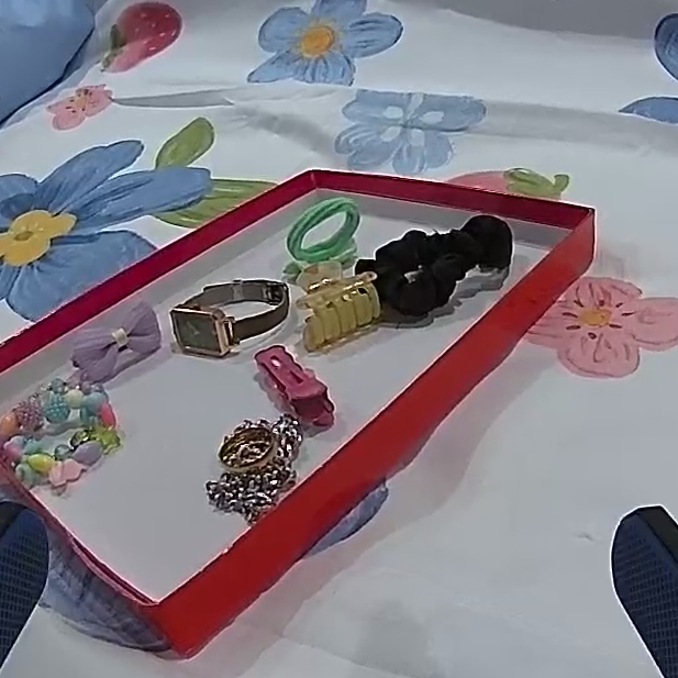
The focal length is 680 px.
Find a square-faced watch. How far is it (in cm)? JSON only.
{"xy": [204, 329], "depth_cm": 33.4}
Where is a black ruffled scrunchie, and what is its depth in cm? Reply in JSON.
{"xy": [419, 269], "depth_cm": 34.1}
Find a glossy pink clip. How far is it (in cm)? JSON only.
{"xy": [302, 393], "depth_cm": 26.9}
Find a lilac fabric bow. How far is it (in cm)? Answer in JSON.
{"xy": [107, 348], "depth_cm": 33.3}
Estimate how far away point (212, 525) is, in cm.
23.7
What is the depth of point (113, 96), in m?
0.654
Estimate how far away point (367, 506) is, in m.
0.229
